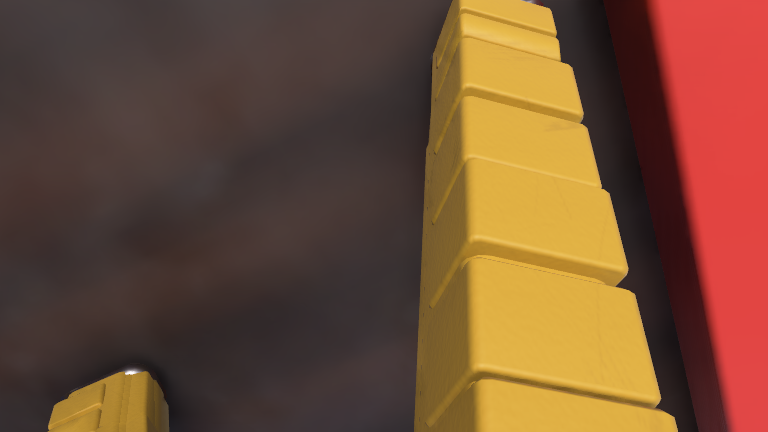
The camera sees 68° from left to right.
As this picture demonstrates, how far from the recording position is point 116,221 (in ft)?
0.41

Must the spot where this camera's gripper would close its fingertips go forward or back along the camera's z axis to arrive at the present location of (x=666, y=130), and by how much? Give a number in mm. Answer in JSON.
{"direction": "back", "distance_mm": 40}

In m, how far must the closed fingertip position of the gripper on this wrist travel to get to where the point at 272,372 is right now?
0.03

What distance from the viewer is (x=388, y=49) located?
11.1 centimetres

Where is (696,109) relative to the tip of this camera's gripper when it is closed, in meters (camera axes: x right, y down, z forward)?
(0.051, -0.043, -0.044)

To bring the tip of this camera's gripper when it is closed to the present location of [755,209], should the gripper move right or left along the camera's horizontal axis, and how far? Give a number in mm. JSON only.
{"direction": "right", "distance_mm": 66}

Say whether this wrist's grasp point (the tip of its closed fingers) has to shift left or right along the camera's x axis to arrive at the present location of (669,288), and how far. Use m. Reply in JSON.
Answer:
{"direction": "right", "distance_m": 0.065}

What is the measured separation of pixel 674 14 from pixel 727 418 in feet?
0.30

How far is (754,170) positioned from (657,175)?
0.02 m

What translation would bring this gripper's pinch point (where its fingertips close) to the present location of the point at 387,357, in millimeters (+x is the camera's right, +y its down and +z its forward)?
(0, 10, 5)

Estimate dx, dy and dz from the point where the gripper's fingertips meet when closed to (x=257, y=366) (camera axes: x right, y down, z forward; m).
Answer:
(-0.032, 0.012, 0.006)

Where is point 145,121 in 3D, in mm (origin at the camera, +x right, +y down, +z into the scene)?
(-48, -19, 117)

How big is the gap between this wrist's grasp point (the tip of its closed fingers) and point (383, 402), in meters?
0.03

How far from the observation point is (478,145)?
0.213ft

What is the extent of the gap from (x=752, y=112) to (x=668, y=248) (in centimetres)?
3.6

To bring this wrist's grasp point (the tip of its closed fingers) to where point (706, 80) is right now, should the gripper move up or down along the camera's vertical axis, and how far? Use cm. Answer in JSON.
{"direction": "up", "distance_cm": 4.8}

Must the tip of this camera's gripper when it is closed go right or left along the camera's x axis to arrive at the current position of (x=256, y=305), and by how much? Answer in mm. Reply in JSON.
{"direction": "left", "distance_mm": 31}

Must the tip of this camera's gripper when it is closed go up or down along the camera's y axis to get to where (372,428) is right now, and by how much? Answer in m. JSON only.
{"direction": "down", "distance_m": 0.031}

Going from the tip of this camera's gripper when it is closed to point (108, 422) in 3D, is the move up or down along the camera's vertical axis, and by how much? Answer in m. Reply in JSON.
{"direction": "down", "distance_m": 0.018}

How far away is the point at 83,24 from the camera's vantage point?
0.355 ft
